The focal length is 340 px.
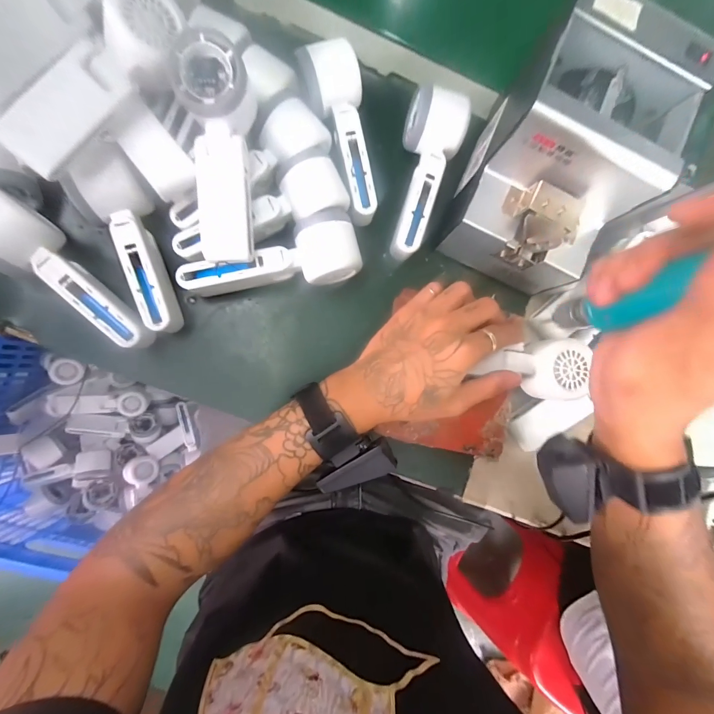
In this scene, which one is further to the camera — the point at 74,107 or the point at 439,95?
the point at 439,95

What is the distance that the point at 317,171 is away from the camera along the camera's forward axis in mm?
323

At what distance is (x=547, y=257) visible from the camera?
30.7 centimetres

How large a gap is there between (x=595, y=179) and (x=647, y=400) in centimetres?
19.6

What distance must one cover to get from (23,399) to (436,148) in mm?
858

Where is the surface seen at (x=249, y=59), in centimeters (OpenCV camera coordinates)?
(-9.6, -26.7, 30.7)

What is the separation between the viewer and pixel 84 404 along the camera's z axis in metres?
0.669

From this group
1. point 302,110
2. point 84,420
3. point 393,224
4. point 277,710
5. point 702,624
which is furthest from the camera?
point 84,420

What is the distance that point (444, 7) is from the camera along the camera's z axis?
726 mm

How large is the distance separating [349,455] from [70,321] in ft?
0.941

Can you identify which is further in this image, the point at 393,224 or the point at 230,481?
the point at 393,224

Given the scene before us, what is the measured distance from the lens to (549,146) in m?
0.257

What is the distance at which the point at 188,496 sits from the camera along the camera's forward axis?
0.261 meters

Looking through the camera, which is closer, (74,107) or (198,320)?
(74,107)

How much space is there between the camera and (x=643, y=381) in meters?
0.188

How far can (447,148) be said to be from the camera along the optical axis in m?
0.343

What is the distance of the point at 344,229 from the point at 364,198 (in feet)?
0.141

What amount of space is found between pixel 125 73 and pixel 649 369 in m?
0.413

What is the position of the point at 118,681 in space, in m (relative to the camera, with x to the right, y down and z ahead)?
(-0.140, 0.190, 0.201)

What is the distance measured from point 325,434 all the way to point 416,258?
0.218 meters

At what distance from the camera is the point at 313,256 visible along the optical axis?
0.323 m

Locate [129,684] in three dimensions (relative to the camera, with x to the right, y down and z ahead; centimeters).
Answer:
(-13.7, 19.7, 20.5)

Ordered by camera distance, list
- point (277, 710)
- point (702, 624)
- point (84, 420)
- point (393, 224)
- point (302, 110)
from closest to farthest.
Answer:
point (277, 710)
point (702, 624)
point (302, 110)
point (393, 224)
point (84, 420)
